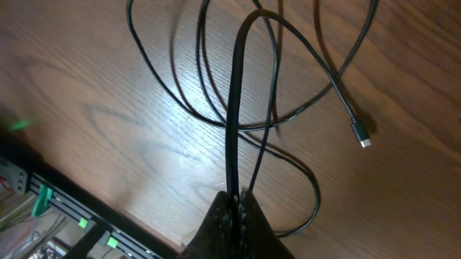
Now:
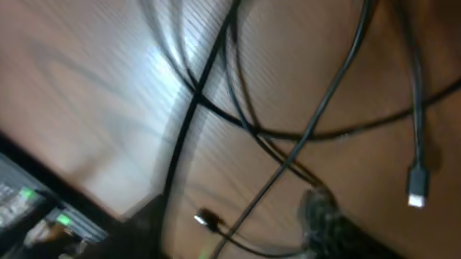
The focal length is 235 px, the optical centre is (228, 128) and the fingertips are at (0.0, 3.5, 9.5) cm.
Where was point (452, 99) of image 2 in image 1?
[351, 68]
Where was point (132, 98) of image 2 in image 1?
[151, 126]
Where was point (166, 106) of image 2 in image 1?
[174, 126]
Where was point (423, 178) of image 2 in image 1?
[360, 129]
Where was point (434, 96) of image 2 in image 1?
[340, 70]
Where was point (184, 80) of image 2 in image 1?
[181, 105]
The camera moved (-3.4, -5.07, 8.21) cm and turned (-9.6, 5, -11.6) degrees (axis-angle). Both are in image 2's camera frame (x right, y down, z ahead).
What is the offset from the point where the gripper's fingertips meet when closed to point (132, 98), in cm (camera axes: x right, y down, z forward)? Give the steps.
In image 1: (151, 126)
Lens distortion: small
Without the rotation = (151, 126) rotated by (9.6, -5, 11.6) degrees = (132, 67)
Shift in y = 67 − 98 = -31 px
Pixels from centre = 67 − 128 = -61 px
Depth = (focal length × move down − pixels from centre × move ahead) / shift = (235 × (-5.07) − (-61) × 8.21) / (-31) = (-1191.45 − (-500.81)) / (-31) = -690.64 / (-31) = 22.3 cm
Right of the camera = (x − centre x) × depth / focal length = (132 − 228) × 22.3 / 235 = -9.1 cm
Down from the camera = (y − centre y) × depth / focal length = (98 − 128) × 22.3 / 235 = -2.8 cm
From the fingertips = (right, down, depth) − fingertips = (-9.1, -2.8, 22.3) − (0.0, 3.5, 9.5) = (-9.1, -6.3, 12.8) cm
Would the fingertips close on that exact spot? no
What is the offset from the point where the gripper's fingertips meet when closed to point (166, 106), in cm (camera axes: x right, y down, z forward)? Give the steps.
In image 1: (174, 126)
Lens distortion: small
Without the rotation = (174, 126) rotated by (9.6, -5, 11.6) degrees = (156, 72)
Shift in y = 72 − 106 = -34 px
Pixels from centre = 72 − 128 = -56 px
Depth = (focal length × move down − pixels from centre × move ahead) / shift = (235 × (-5.07) − (-56) × 8.21) / (-34) = (-1191.45 − (-459.76)) / (-34) = -731.69 / (-34) = 21.5 cm
Right of the camera = (x − centre x) × depth / focal length = (166 − 228) × 21.5 / 235 = -5.7 cm
Down from the camera = (y − centre y) × depth / focal length = (106 − 128) × 21.5 / 235 = -2.0 cm
From the fingertips = (right, down, depth) − fingertips = (-5.7, -2.0, 21.5) − (0.0, 3.5, 9.5) = (-5.7, -5.5, 12.0) cm
Would the fingertips close on that exact spot? no
